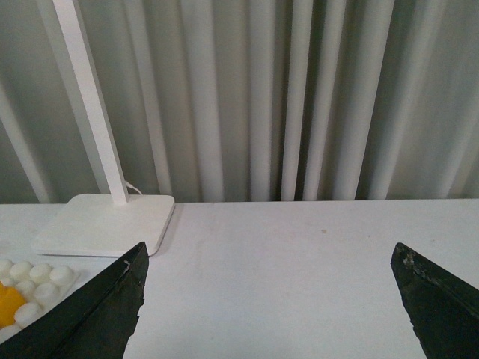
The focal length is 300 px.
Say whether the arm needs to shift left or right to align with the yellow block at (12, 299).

Looks like left.

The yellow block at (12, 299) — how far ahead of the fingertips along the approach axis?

The yellow block at (12, 299): 16.3 cm.

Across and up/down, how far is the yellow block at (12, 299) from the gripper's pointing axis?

You'd move 28.4 cm left and 23.2 cm down.

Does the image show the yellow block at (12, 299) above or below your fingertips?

The yellow block at (12, 299) appears below the fingertips in the image.

